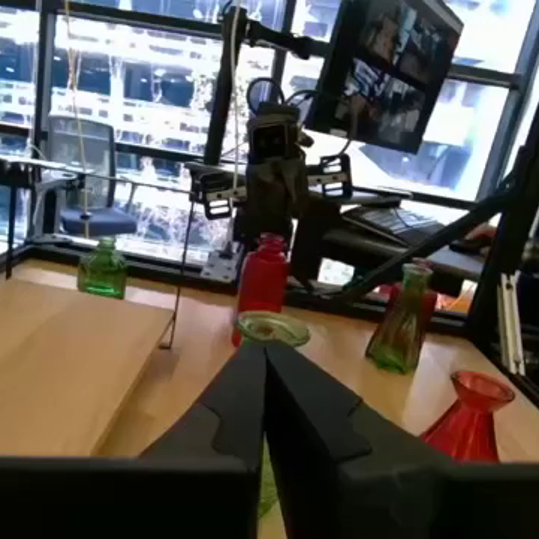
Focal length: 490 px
tool tip to the red vase at (460, 434) along axis:
19.6 centimetres.
the red vase at (460, 434) lateral side:
Right.
gripper-frame vertical shift to the red vase at (460, 434):
17.6 centimetres down.
